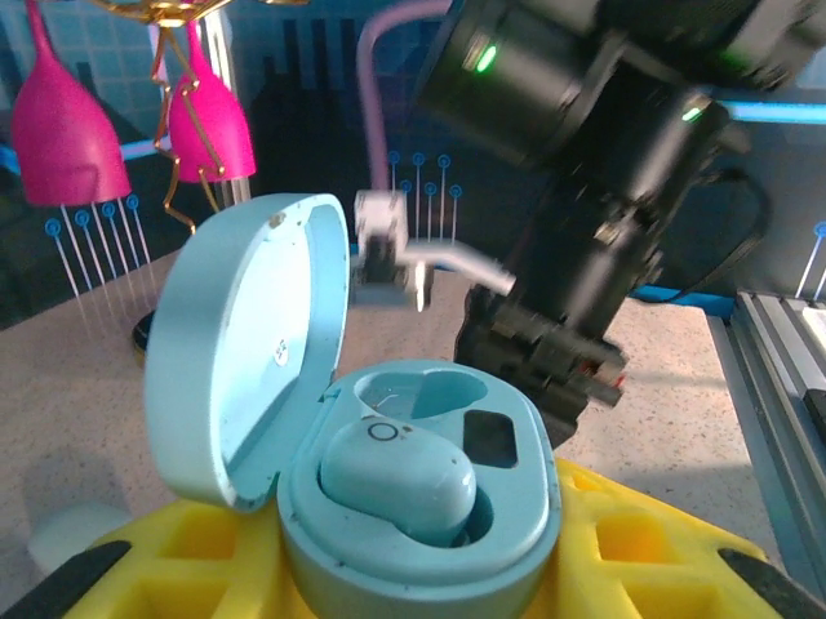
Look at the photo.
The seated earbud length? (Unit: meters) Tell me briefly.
Somewhere around 0.02 meters.
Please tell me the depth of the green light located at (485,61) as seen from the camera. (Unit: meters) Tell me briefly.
0.18 meters, roughly.
